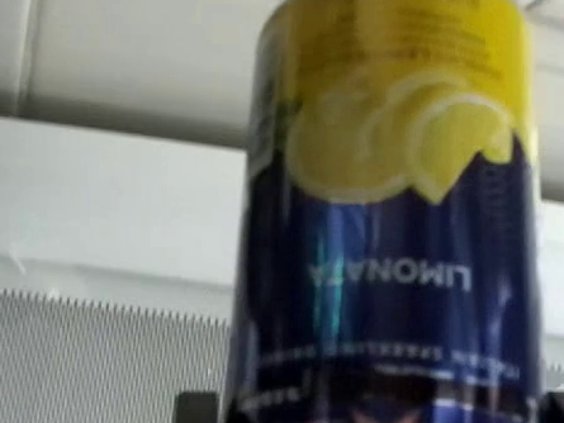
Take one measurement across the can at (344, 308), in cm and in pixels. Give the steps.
Actual size ≈ 5.1 cm
Edge pixels: (233, 312), (539, 302)
Apparent size = √((539 - 233)² + (312 - 302)²) = 306 px
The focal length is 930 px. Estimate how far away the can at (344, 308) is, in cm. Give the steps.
Depth = focal length × actual size / apparent size = 930 × 5.1 / 306 = 15.5 cm
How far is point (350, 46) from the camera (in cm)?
16.2
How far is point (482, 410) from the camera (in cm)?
13.9
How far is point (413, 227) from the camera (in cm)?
14.7
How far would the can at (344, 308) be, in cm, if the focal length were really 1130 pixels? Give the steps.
Depth = focal length × actual size / apparent size = 1130 × 5.1 / 306 = 18.8 cm
